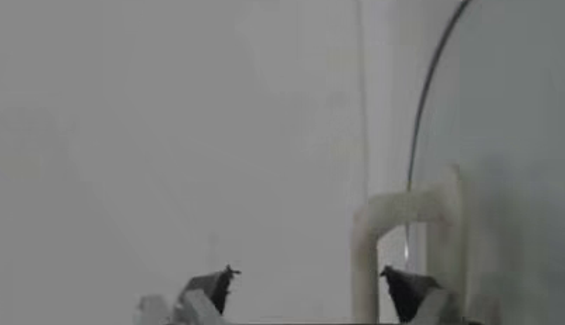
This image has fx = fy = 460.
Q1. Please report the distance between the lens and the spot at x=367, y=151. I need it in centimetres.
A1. 51.1 centimetres

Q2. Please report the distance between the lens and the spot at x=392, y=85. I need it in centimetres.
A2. 39.6 centimetres

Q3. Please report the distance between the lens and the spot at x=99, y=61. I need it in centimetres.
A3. 52.8 centimetres

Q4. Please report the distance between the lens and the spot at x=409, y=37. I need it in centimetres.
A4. 34.8 centimetres

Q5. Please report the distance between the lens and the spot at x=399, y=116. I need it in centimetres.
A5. 38.0 centimetres

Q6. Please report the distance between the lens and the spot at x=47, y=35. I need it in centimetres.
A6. 52.3 centimetres

